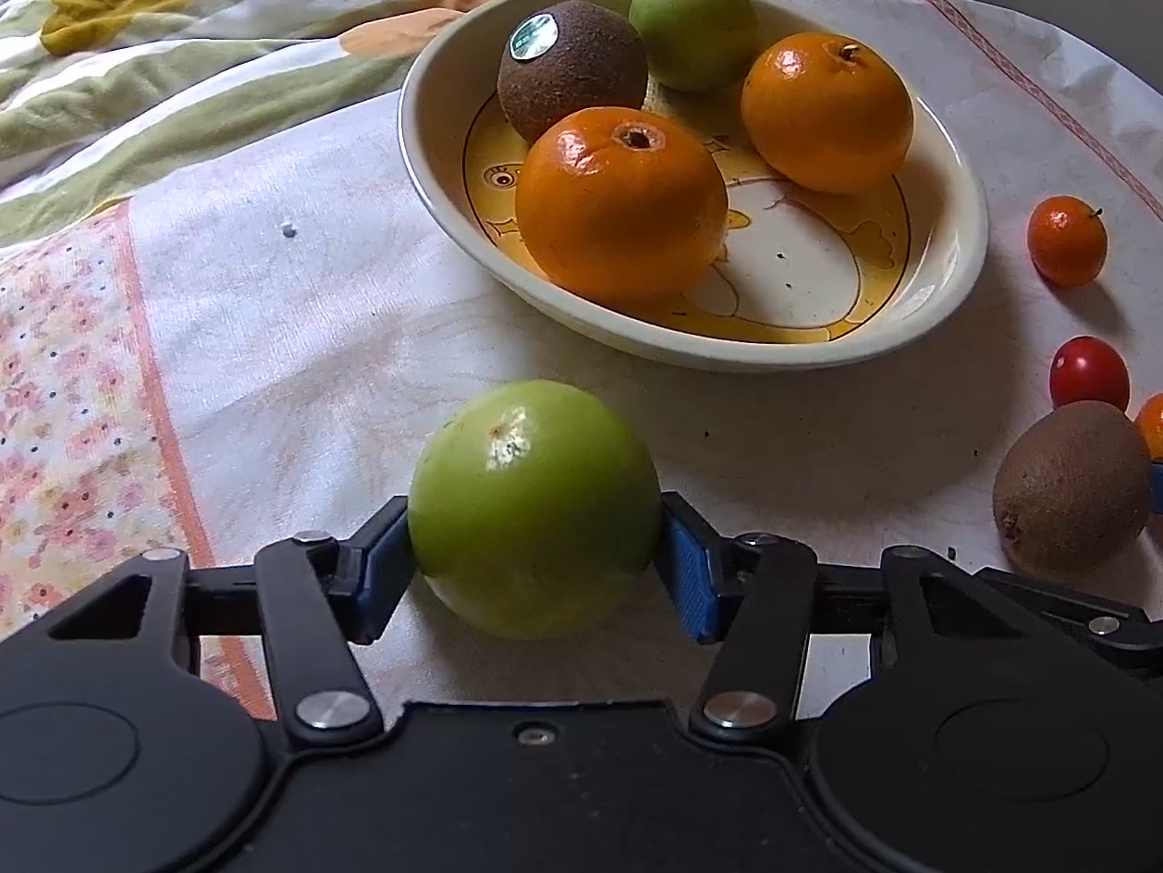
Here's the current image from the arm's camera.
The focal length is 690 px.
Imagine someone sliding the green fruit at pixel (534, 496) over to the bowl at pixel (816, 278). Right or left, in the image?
right
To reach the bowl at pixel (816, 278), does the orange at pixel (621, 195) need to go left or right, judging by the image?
right
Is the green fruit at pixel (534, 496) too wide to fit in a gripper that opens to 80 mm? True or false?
false
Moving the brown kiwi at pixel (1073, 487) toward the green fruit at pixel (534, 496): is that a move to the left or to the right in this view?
left
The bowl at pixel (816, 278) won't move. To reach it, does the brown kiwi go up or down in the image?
up
